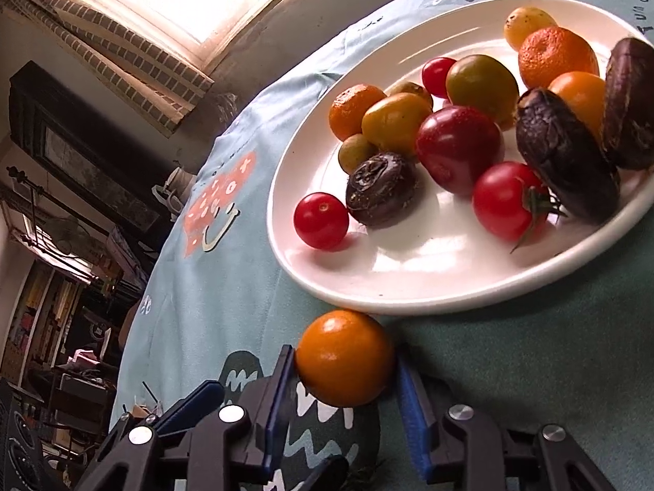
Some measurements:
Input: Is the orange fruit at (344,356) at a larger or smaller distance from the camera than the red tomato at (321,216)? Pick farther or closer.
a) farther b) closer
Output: b
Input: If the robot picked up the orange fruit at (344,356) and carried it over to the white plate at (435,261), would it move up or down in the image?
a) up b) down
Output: a
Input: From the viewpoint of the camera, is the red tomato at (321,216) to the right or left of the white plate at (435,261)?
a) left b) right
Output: a
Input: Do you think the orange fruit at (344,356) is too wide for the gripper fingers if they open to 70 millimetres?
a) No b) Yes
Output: a
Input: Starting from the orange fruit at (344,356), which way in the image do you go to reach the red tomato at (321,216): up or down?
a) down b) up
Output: b
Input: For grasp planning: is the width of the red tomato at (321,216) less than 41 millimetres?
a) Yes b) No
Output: a
